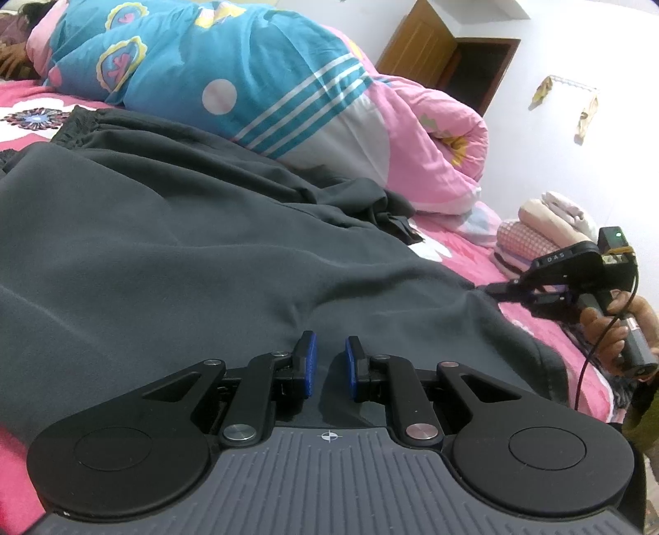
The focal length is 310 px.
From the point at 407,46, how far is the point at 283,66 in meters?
2.197

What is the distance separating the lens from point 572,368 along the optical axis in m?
0.320

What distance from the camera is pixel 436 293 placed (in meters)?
0.258

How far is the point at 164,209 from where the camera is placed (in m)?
0.165

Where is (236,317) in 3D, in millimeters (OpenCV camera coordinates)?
(-44, 22, 138)

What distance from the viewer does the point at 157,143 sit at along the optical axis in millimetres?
230

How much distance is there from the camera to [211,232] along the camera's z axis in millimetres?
183

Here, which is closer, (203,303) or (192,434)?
(192,434)

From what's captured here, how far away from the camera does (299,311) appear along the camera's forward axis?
166 mm

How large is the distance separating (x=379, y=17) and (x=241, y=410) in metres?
2.813

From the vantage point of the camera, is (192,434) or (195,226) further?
(195,226)

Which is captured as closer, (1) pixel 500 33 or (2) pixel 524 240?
(2) pixel 524 240

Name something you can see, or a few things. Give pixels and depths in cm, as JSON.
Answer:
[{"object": "dark grey fabric garment", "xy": [185, 255], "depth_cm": 14.1}, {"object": "rolled blue-and-pink quilt", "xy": [264, 91], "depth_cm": 38.9}]

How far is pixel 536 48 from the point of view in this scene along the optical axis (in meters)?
1.391

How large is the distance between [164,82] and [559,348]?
741mm

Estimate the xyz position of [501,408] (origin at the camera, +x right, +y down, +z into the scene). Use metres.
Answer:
(0.044, 0.036, 0.066)

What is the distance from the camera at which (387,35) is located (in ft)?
6.499

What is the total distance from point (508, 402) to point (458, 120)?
2.451 ft
